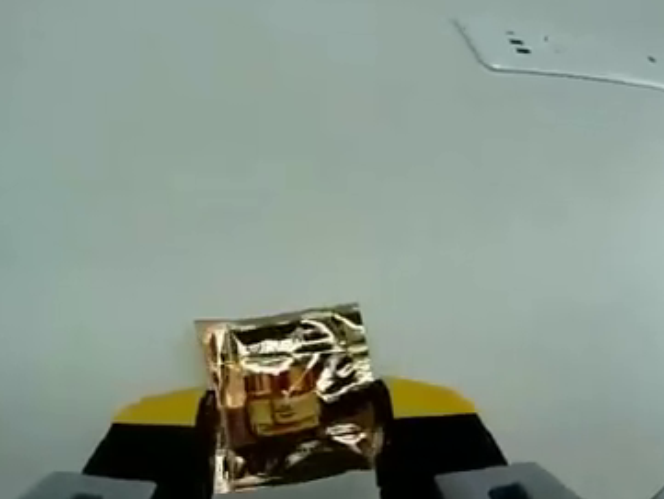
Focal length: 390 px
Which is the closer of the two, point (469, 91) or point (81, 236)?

point (81, 236)

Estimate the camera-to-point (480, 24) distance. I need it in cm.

around 22.8 cm

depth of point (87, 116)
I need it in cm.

around 17.1 cm

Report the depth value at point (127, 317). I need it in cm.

around 13.5 cm

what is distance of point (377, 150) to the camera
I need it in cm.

around 17.5 cm

